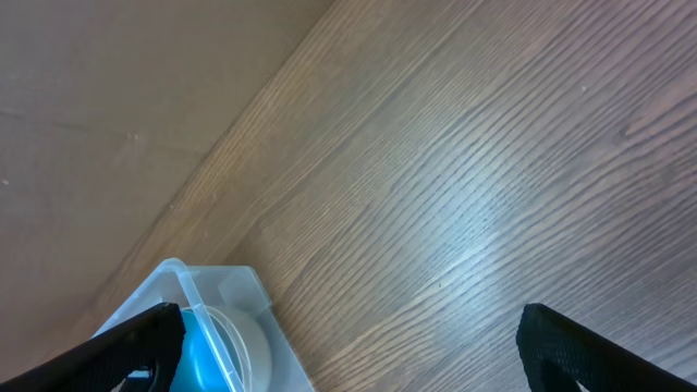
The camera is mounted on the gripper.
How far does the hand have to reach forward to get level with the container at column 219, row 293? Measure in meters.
It's 0.31 meters.
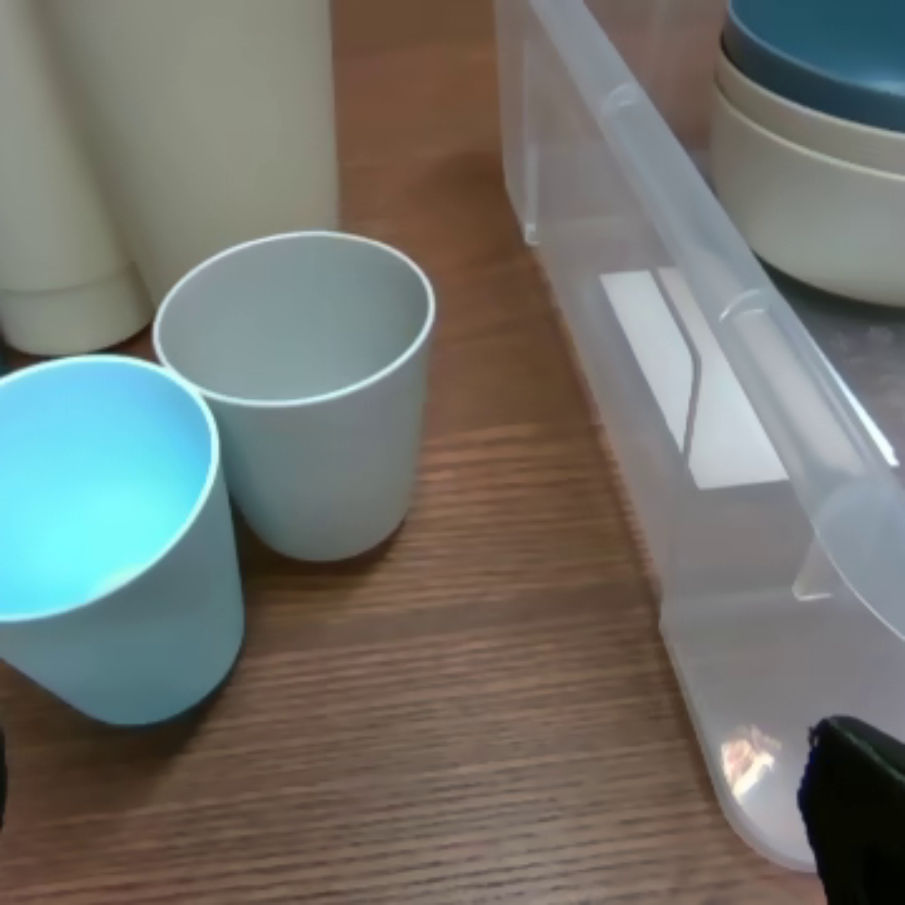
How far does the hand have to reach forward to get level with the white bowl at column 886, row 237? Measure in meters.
It's 0.22 meters.
